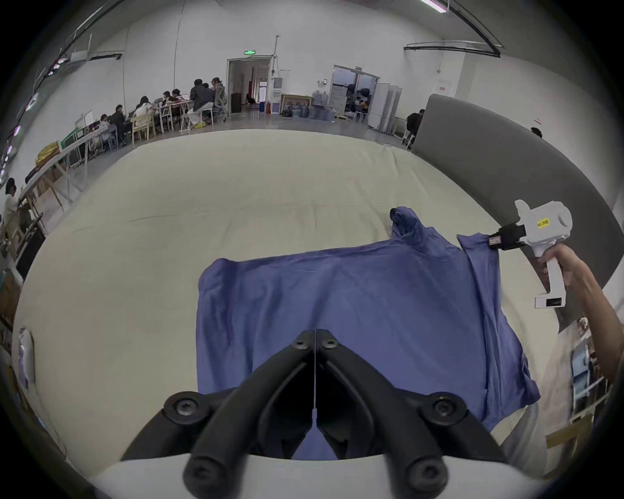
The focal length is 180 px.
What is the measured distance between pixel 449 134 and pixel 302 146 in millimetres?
916

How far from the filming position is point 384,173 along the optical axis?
2.038ft

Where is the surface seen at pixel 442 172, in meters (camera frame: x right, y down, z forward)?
(0.816, -0.491, 0.907)

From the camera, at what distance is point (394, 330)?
214 millimetres

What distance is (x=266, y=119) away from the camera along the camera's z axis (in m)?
4.242

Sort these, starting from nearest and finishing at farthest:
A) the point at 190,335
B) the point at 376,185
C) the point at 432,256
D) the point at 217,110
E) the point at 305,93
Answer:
the point at 190,335, the point at 432,256, the point at 376,185, the point at 217,110, the point at 305,93

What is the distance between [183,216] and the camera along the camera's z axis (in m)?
0.318

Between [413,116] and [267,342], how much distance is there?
18.935ft

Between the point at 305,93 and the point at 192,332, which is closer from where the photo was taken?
the point at 192,332

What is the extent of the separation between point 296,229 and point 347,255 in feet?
0.343

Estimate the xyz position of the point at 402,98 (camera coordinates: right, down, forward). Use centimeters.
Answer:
(335.5, -563.8, 477.8)

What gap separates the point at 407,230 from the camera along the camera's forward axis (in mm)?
335

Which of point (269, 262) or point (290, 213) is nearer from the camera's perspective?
point (269, 262)

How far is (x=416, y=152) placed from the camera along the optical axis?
1.092m

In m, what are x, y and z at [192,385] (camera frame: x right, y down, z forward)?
(-0.131, 0.148, 0.138)

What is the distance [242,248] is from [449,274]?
0.370 meters

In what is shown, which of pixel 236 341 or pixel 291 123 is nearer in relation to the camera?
pixel 236 341

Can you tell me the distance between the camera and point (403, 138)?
4504mm

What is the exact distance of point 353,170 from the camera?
587 millimetres

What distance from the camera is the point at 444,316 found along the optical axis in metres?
0.229

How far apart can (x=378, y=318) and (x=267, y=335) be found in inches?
5.61

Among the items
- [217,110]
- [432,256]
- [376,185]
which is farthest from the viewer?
[217,110]

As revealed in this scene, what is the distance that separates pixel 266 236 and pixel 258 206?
0.096 metres
